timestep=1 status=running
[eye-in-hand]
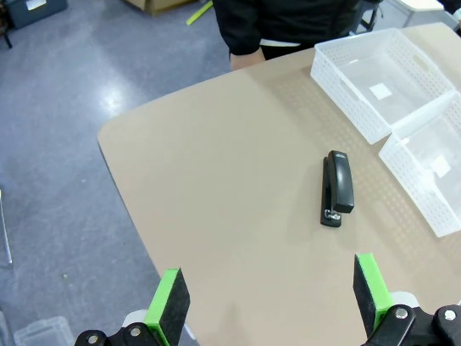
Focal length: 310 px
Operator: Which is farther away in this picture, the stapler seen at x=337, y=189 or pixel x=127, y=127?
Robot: Pixel x=127, y=127.
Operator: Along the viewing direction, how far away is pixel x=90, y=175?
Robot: Approx. 141.9 centimetres.
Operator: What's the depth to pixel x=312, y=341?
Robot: Approx. 36.7 centimetres.
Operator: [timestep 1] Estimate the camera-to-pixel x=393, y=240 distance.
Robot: Approx. 44.6 centimetres.
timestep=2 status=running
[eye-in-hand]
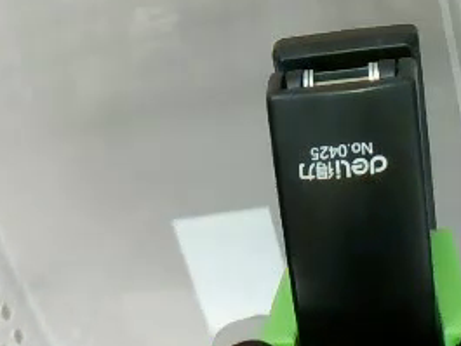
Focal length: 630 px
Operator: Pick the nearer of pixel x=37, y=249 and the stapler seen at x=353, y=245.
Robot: The stapler seen at x=353, y=245.
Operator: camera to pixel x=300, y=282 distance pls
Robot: Approx. 11.8 centimetres.
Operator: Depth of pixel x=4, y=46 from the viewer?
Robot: Approx. 20.9 centimetres.
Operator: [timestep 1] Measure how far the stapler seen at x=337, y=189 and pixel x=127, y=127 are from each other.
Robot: Approx. 35.1 centimetres.
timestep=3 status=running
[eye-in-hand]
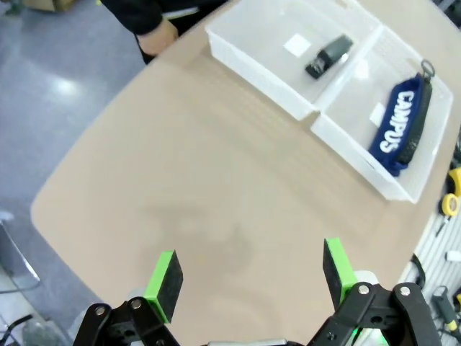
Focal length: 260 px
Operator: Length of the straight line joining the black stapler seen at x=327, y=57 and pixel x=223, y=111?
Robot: Approx. 21.1 centimetres.
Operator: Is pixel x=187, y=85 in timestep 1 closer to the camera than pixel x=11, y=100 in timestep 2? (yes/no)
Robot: No.
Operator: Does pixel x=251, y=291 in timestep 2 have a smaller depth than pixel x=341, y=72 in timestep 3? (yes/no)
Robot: Yes.
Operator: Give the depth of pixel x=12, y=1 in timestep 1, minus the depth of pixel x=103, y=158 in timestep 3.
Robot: 133.0 centimetres.
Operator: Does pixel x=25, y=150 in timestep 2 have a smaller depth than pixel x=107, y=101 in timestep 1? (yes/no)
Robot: Yes.
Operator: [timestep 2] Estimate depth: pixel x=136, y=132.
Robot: Approx. 21.1 centimetres.
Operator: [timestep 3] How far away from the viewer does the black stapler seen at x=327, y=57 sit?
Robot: Approx. 40.4 centimetres.
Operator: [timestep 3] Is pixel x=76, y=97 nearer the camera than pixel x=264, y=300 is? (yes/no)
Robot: No.
